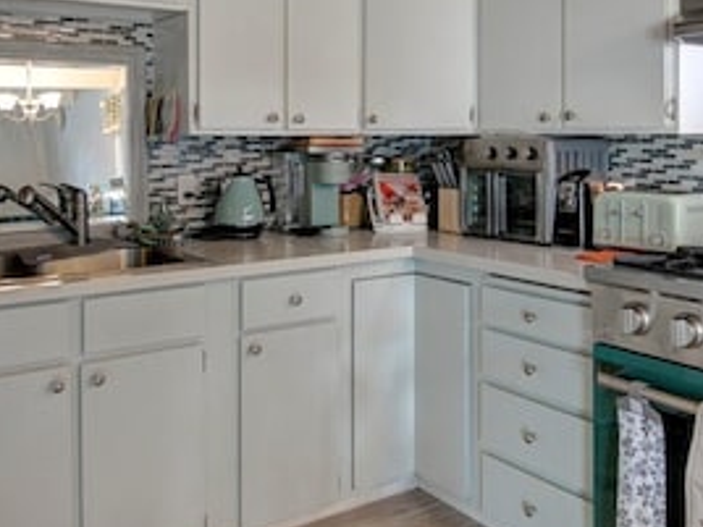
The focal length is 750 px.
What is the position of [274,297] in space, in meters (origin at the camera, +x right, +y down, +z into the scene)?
(-0.26, 0.10, 2.50)

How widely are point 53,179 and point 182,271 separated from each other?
2.50 ft

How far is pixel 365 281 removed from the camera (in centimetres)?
270

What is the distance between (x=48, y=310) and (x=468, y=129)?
1.74 m

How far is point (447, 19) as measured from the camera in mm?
2930

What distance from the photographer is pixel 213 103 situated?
260 cm

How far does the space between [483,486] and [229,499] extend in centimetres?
84

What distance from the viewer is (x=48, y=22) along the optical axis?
2.53 meters

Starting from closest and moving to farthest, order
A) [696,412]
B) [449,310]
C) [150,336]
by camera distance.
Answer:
[696,412] < [150,336] < [449,310]

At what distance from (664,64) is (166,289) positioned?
171 centimetres

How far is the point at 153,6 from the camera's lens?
2428 mm

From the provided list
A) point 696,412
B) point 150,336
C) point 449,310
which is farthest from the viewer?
point 449,310

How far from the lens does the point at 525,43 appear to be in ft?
9.15

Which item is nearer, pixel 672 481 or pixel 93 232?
pixel 672 481

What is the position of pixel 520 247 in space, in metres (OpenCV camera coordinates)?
(0.60, -0.07, 2.74)

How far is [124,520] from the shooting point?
2307 mm

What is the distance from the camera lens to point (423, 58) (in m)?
2.94

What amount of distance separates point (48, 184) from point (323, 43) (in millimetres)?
1156

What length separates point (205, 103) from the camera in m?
2.59

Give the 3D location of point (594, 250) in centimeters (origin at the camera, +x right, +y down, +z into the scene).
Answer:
(82, -6, 264)

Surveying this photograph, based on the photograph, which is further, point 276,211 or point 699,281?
point 276,211

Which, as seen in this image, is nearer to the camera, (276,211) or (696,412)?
(696,412)

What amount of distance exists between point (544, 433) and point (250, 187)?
1.35m
